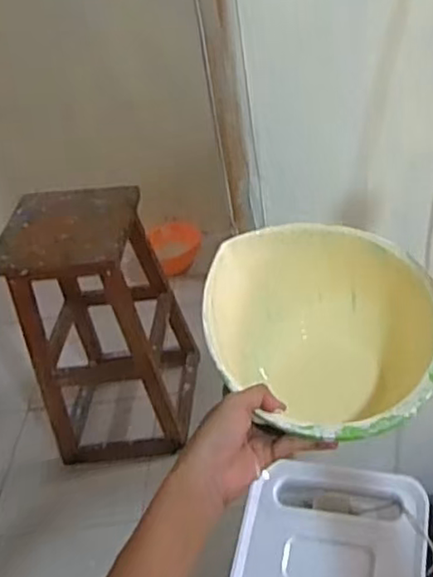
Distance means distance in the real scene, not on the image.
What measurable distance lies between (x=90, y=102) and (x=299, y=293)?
2033 millimetres

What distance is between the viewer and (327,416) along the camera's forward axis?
719 millimetres

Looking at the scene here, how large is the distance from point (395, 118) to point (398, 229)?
0.561 feet

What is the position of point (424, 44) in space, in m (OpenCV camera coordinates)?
(0.243, -0.288, 0.676)

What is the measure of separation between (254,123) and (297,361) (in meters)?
0.29

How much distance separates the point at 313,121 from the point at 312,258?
0.19m

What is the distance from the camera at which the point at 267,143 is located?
76.3cm

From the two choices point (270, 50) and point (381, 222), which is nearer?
point (270, 50)

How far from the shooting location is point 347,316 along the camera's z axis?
705 millimetres

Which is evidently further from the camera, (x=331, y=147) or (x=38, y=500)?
(x=38, y=500)

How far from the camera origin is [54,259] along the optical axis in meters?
1.50

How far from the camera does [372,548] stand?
878mm

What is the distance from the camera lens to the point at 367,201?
2.678 ft

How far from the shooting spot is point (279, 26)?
26.24 inches

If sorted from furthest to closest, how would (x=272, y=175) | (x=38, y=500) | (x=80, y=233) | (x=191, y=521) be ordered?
(x=38, y=500) → (x=80, y=233) → (x=272, y=175) → (x=191, y=521)

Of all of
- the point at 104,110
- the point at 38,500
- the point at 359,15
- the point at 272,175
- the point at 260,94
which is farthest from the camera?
the point at 104,110

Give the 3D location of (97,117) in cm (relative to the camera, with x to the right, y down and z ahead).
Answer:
(-45.5, -68.8, 252.1)

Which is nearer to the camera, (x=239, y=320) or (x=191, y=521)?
(x=191, y=521)

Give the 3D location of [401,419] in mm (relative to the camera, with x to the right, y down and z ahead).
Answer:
(159, 111, 522)

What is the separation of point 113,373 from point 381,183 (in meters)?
1.03

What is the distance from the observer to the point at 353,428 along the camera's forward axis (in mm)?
525

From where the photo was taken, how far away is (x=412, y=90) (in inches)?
28.19

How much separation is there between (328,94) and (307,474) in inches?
23.43
